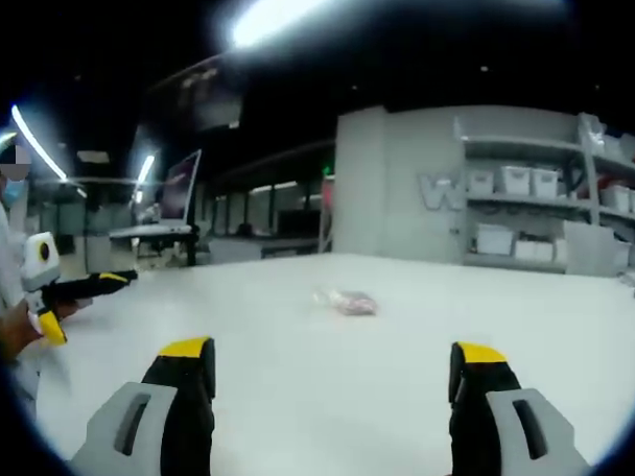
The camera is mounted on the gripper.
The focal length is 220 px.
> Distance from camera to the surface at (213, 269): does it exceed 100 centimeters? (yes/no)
No.
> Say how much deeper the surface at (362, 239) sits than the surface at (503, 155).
137.1 centimeters.
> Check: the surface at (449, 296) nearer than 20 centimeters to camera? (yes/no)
No.
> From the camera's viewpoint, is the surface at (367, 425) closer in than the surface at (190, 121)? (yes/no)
Yes.
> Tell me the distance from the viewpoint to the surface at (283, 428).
11.7 centimeters.
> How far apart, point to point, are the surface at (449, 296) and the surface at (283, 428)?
46.0 centimeters.
